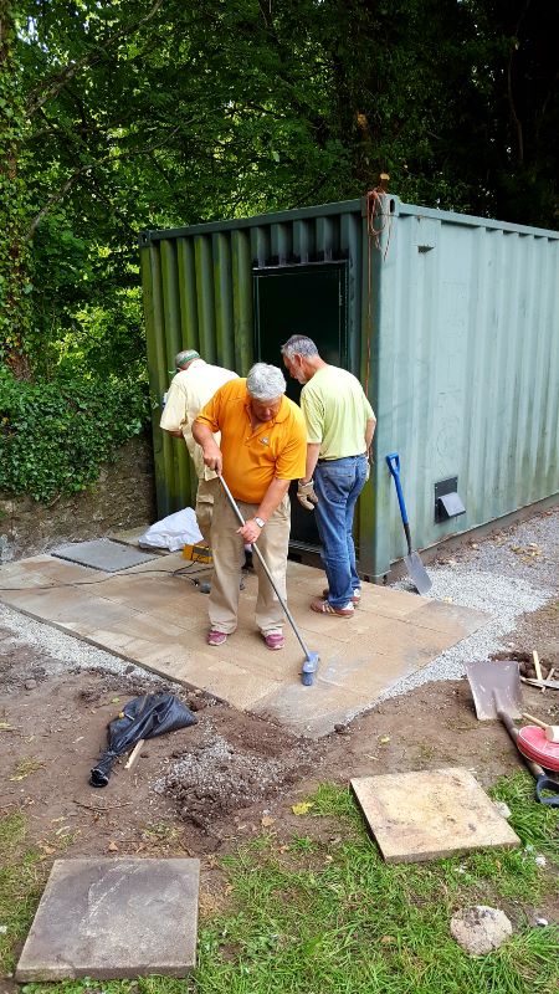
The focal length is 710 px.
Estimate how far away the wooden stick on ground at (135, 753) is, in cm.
345.7
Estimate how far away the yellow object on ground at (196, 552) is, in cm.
621.5
